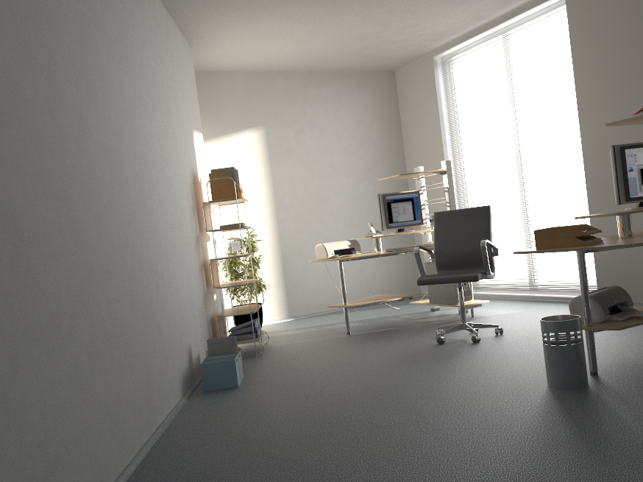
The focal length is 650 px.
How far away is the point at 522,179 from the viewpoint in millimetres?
6983

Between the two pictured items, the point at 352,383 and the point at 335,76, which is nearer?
the point at 352,383

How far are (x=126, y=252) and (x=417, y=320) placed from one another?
3807mm

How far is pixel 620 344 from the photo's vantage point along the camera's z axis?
4434 millimetres

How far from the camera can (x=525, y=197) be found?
23.4ft

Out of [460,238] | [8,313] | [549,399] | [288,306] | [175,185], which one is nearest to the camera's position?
[8,313]

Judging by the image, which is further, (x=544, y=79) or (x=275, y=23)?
(x=544, y=79)

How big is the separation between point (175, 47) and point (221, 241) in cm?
246

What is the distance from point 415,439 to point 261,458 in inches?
27.8

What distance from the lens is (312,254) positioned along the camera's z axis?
7.99 m

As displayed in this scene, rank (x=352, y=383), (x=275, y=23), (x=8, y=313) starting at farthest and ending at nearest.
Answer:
(x=275, y=23) → (x=352, y=383) → (x=8, y=313)

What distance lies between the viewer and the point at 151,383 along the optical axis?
11.7 feet

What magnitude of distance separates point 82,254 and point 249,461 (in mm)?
1184

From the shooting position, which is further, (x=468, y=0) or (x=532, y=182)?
(x=532, y=182)

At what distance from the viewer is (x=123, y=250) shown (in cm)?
337

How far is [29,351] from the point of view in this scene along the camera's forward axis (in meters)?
2.15

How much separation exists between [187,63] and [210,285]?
2114mm

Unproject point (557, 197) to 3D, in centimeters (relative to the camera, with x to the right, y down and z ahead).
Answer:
(241, -44, 675)

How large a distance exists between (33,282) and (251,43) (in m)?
4.92

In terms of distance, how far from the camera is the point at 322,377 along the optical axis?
449cm

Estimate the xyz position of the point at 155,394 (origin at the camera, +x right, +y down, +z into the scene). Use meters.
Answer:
(-0.93, 0.86, 3.62)

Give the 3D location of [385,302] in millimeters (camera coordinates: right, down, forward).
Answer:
(618, 588, 6282)

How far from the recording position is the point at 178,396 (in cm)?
415
